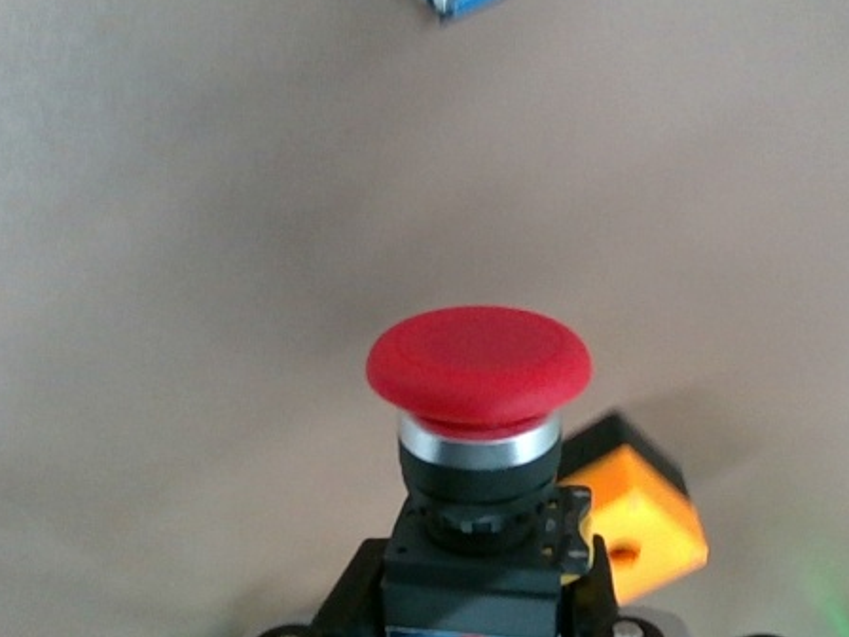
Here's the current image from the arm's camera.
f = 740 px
Q1. is the red button thinner than 0.066 m across
Yes or no?
A1. Yes.

